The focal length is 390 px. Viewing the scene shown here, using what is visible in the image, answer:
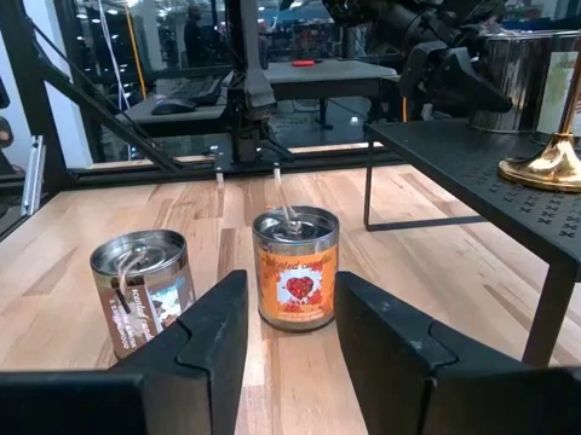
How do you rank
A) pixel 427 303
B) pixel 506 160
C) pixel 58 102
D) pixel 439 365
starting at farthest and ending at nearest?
pixel 58 102 → pixel 427 303 → pixel 506 160 → pixel 439 365

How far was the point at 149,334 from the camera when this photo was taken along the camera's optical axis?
288 mm

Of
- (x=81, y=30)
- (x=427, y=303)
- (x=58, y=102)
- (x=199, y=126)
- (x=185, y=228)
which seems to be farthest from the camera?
(x=81, y=30)

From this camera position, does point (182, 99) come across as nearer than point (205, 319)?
No

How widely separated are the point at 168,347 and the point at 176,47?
3308 mm

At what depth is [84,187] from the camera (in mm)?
753

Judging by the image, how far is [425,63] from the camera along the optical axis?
40.0 cm

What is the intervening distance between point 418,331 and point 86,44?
376.2cm

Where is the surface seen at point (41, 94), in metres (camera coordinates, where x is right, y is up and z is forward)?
(-0.447, 0.221, 0.664)

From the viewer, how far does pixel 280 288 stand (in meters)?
0.34

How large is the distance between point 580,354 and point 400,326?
0.34m

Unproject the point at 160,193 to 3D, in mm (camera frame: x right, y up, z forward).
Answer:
(-244, 44, 716)

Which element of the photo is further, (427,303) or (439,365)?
(427,303)

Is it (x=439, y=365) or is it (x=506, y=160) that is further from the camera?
(x=506, y=160)

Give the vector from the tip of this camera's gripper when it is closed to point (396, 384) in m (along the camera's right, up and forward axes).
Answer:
(0.018, -0.011, -0.038)

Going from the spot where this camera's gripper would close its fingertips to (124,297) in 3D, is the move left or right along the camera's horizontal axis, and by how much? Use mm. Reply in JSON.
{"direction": "left", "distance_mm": 121}

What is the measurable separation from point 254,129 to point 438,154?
447mm

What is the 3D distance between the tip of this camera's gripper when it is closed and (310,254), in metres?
0.21

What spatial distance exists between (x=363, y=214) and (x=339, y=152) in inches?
11.60

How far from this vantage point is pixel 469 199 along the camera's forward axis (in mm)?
269

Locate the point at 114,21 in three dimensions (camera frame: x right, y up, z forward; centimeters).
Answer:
(-139.2, 155.6, 297.6)

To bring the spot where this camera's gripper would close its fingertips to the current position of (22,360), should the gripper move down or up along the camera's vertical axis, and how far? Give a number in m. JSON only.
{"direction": "down", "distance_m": 0.107}

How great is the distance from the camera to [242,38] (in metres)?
0.65

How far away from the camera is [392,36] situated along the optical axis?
0.48 m

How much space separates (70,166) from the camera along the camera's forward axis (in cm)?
77.6

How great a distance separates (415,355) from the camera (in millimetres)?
65

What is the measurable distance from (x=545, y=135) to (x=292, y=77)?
0.91 metres
